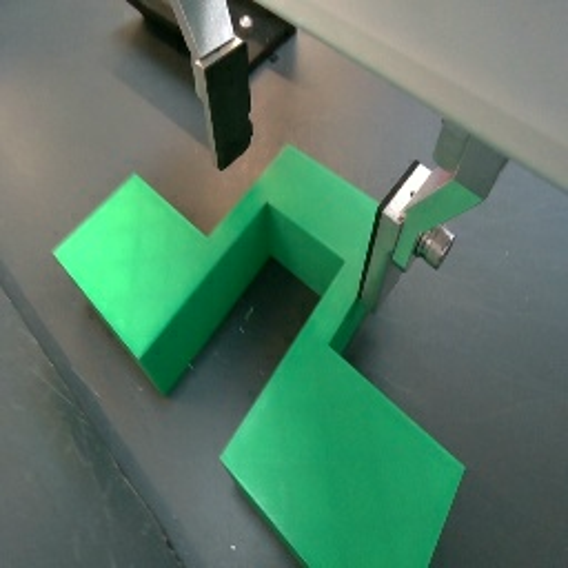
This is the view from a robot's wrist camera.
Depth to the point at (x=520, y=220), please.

About 179 millimeters

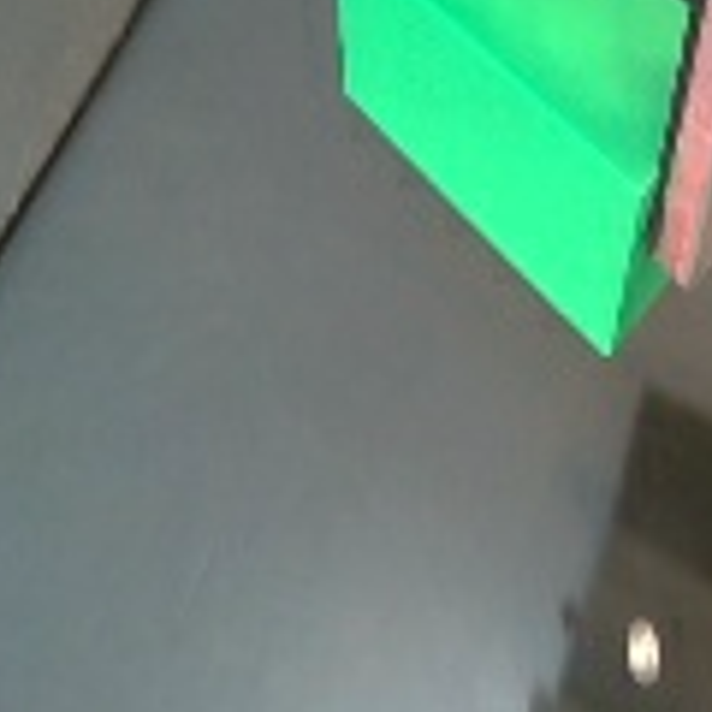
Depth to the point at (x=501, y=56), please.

About 140 millimeters

